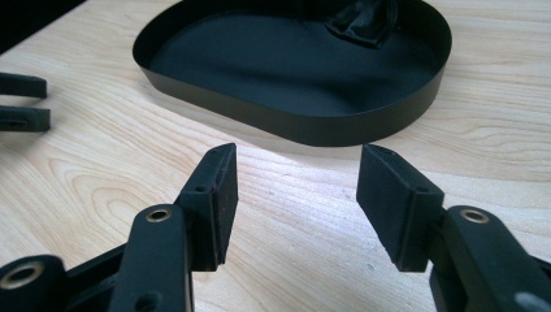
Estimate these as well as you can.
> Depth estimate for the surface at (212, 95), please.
Maybe 21.6 cm.
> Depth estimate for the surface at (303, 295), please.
Maybe 14.0 cm.
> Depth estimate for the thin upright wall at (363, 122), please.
Maybe 16.9 cm.
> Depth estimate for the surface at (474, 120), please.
Maybe 17.9 cm.
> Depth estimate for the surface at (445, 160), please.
Maybe 16.7 cm.
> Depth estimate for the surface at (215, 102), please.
Maybe 22.1 cm.
